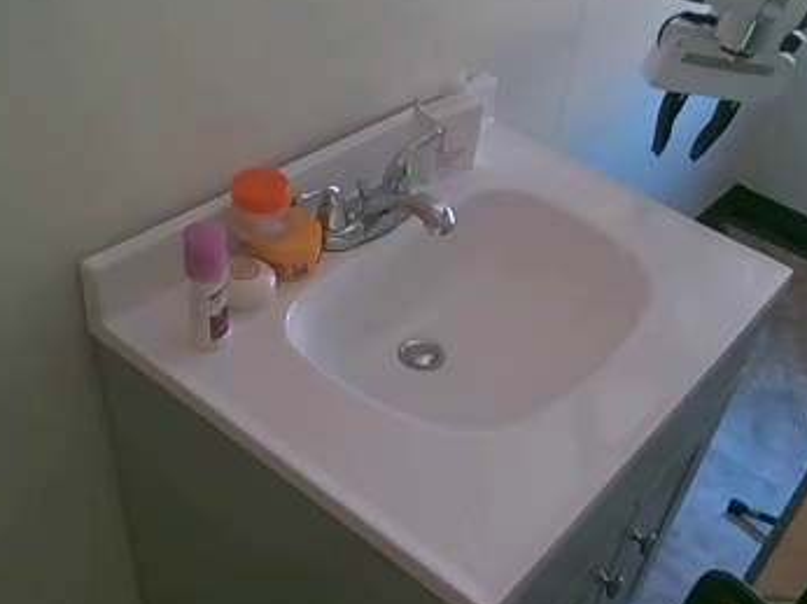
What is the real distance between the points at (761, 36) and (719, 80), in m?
0.078
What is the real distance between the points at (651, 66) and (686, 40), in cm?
4.9
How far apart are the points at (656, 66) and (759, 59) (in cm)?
14.2
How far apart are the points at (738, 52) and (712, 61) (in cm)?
3.2
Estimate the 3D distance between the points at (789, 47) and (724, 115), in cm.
11.5
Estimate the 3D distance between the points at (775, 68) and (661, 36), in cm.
17.3
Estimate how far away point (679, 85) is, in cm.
114.5
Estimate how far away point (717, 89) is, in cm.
116.6
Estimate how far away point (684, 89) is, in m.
1.154
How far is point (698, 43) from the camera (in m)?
1.109
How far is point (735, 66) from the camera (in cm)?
115.2
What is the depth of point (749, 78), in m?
1.168
